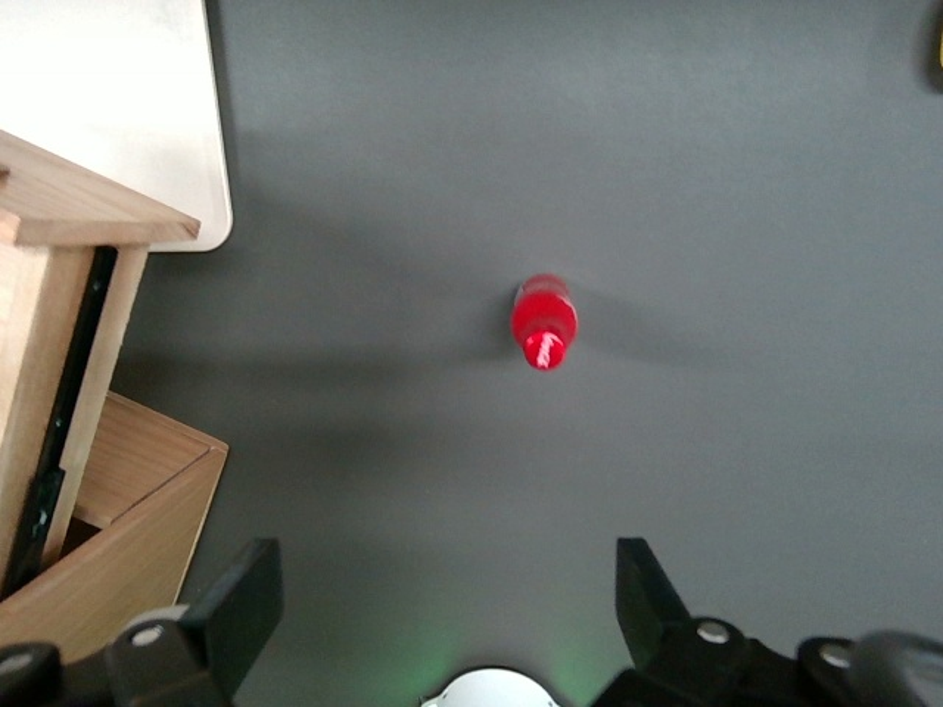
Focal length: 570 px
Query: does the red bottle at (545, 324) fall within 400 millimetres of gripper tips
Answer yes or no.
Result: yes
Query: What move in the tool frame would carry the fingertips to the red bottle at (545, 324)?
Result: 55 millimetres to the right, 43 millimetres up, 245 millimetres forward
